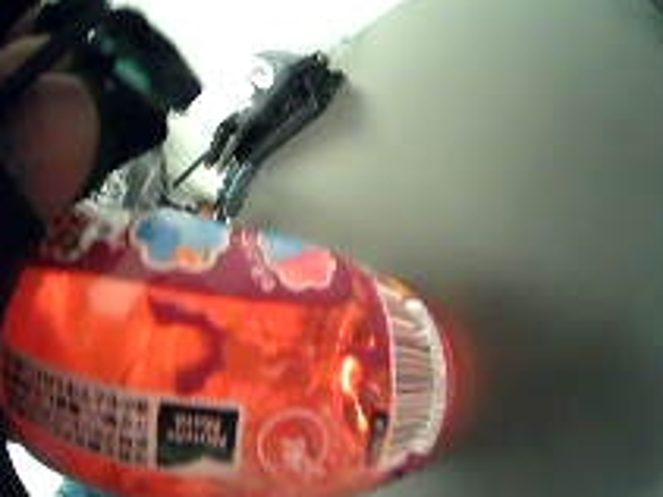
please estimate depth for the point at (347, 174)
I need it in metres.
I'd estimate 0.152 m.

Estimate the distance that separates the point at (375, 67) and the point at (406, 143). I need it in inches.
I get 4.2 in.

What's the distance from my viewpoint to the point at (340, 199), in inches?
The point at (340, 199) sits about 5.9 in away.

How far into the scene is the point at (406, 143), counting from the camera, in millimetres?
Its depth is about 118 mm.

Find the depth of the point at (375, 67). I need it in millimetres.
I'd estimate 168 mm.

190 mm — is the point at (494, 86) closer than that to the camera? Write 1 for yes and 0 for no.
1

